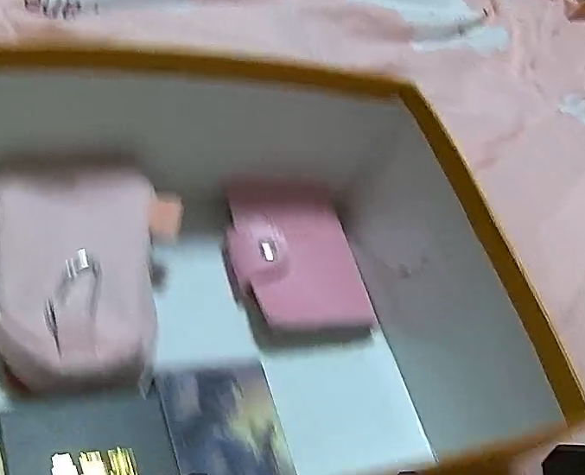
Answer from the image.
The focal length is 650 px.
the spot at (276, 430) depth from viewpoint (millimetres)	290
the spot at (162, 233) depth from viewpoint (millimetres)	318
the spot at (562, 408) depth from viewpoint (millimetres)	263
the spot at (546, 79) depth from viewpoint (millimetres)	753
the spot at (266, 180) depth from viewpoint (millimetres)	385
